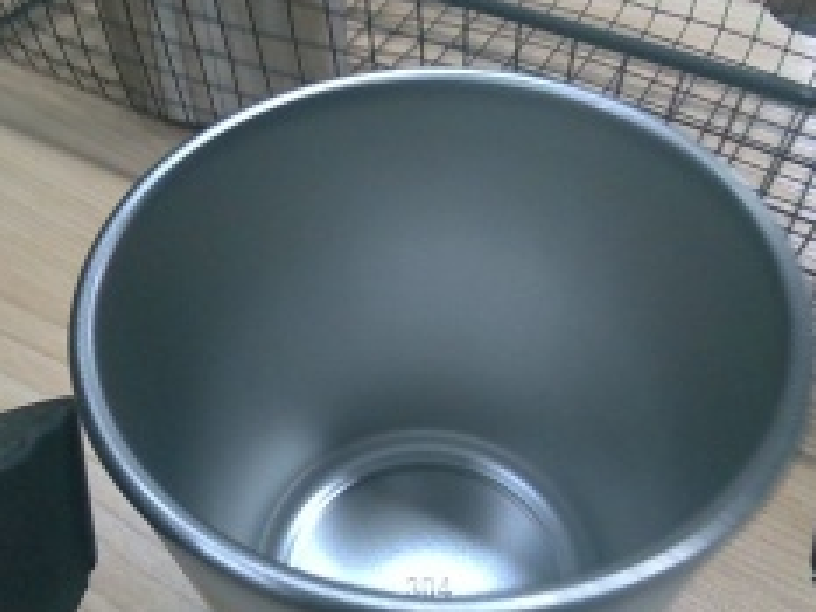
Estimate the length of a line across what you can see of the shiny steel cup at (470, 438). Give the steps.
Real size ≈ 6.9 cm
Edges: (82, 285), (721, 537)
Size in pixels = √((721 - 82)² + (537 - 285)²) = 687 px
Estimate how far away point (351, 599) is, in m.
0.068
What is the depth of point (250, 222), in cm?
12.1
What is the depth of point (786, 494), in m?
0.183
